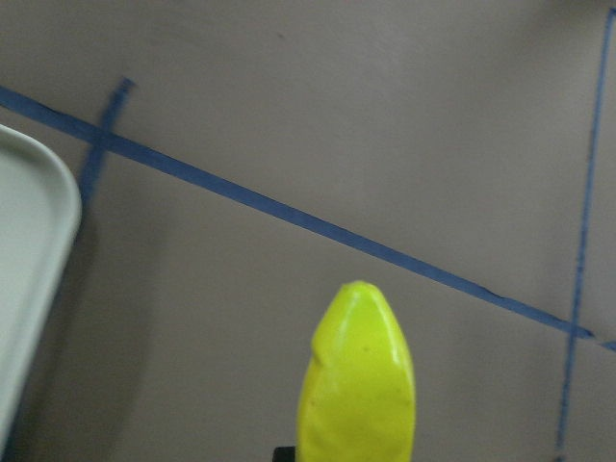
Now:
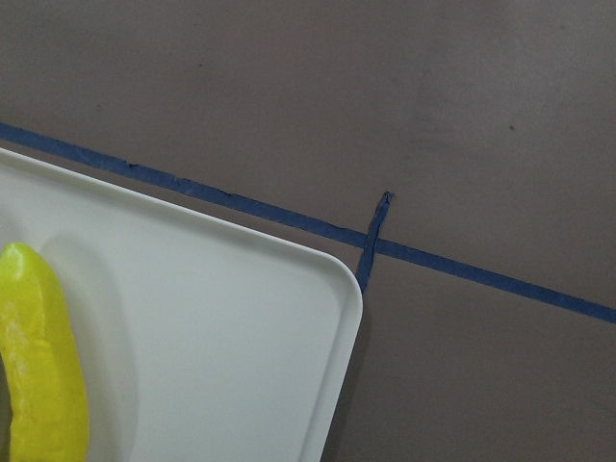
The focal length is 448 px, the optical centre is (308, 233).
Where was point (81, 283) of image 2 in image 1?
out of view
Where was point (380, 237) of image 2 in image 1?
[112, 131]
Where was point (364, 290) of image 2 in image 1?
[88, 193]
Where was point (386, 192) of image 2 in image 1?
[124, 79]
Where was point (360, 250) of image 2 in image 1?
[84, 144]
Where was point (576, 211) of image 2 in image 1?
[341, 132]
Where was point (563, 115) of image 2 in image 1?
[335, 31]
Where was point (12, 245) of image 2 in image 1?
out of view
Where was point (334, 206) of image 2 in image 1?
[50, 84]
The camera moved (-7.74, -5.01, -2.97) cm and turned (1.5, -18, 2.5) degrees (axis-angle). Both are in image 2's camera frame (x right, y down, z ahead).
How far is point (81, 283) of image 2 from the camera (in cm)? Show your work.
In image 1: out of view, so can't triangulate
Estimated depth ≈ 27.4 cm
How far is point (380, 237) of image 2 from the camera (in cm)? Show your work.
In image 1: (112, 131)
Lens distortion: small
With the camera's turn undone = (112, 131) rotated by (-1.5, 18, -2.5) degrees = (261, 156)
Disparity in x = 261 − 380 = -119 px
Pixels from centre = 261 − 308 = -47 px
Depth = (focal length × move right − pixels from centre × move ahead) ÷ disparity = (448 × (-7.74) − (-47) × (-2.97)) ÷ (-119) = (-3467.52 − 139.59) ÷ (-119) = -3607.11 ÷ (-119) = 30.3 cm
